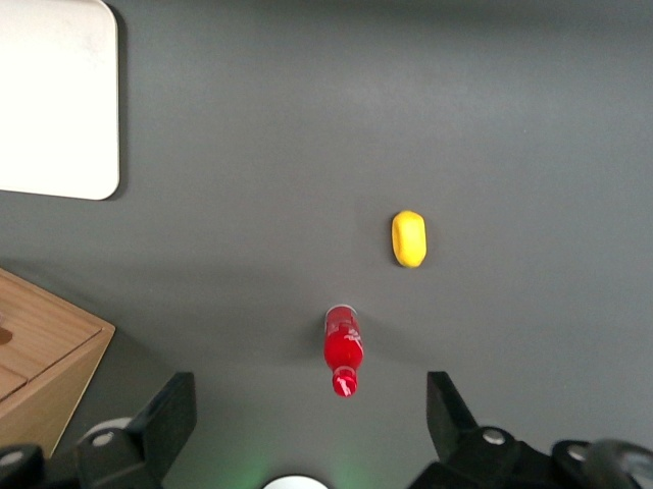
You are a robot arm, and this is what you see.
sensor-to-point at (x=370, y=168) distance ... 22.6 inches
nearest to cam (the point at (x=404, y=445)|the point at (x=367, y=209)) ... the point at (x=367, y=209)
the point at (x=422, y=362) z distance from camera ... 25.3 inches
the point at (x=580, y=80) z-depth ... 21.7 inches
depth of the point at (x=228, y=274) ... 23.8 inches
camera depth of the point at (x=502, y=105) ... 21.9 inches
